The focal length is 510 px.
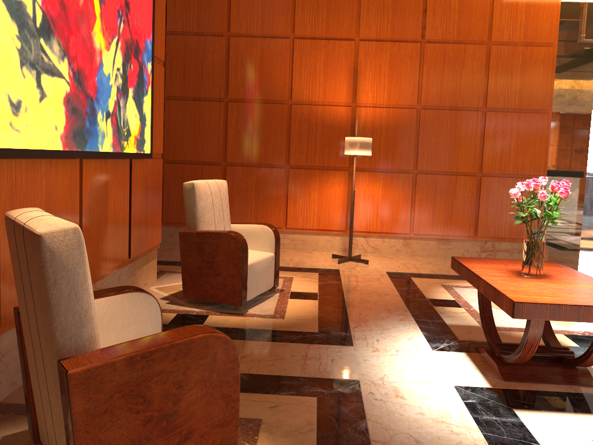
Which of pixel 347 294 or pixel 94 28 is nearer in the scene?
pixel 94 28

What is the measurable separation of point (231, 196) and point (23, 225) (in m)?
4.97

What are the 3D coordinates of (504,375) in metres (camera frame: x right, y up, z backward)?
(1.17, -0.97, -2.88)

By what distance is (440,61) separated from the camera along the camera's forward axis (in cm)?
629

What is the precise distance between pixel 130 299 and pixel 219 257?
69.8 inches

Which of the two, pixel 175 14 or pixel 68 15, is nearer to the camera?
pixel 68 15

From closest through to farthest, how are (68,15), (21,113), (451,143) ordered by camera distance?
(21,113)
(68,15)
(451,143)

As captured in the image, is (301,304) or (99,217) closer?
(99,217)

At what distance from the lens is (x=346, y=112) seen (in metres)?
6.39

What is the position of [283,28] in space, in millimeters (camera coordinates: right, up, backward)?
(-161, 2145, -6336)

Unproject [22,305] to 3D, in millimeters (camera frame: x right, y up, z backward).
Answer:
(-962, -362, -1801)

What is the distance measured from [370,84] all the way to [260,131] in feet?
4.88

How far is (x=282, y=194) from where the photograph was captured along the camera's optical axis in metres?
6.51

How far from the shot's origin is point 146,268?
436 cm

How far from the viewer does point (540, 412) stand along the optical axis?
8.14 feet

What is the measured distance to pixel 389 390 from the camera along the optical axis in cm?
266

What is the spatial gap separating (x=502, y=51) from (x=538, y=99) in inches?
28.7

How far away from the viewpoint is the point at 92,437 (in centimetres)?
146

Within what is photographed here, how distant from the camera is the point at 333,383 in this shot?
8.92 feet

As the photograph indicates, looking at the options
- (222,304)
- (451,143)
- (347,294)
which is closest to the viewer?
(222,304)

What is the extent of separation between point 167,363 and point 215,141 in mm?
5098

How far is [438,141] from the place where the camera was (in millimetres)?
6367

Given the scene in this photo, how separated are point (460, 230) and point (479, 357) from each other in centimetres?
345
